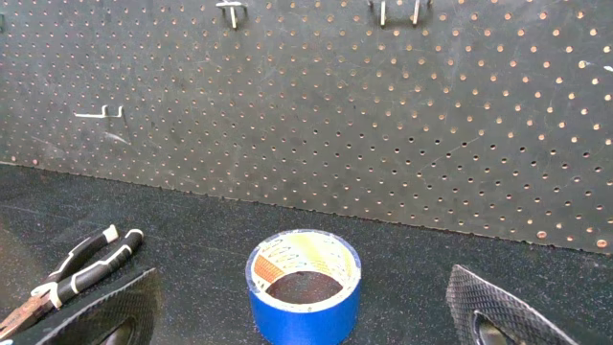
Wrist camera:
Along the gripper's own up/down axis, how far is the pliers from the gripper's pointing line?
(a) 15.3 centimetres down
(b) 15.3 centimetres up
a
Where does the pliers sit, left or right, with respect to the gripper?
(a) right
(b) left
b
If the hand keeps moving straight where it points, how far until the fingertips are level with the pliers?
(a) 6.1 centimetres
(b) 13.2 centimetres
b
How far is the tape roll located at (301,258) displaced sideways from the gripper fingers, in centimetres?
0.7 centimetres left
